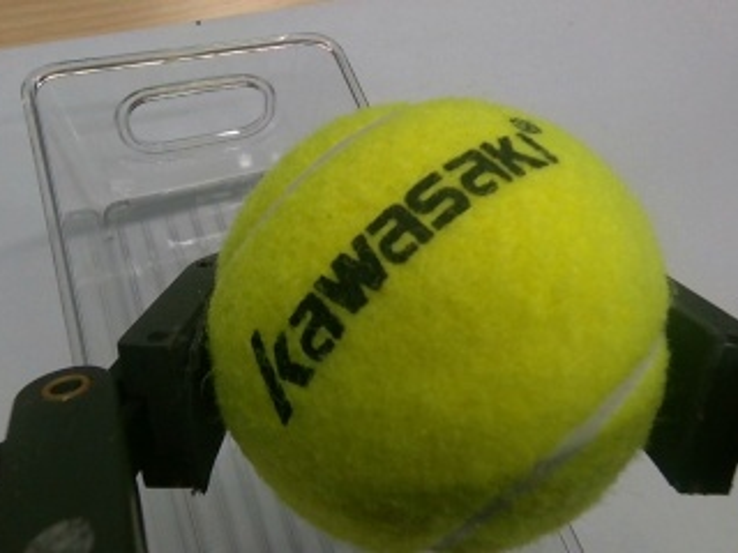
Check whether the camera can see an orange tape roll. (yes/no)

no

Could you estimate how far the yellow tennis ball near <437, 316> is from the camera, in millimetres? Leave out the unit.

52

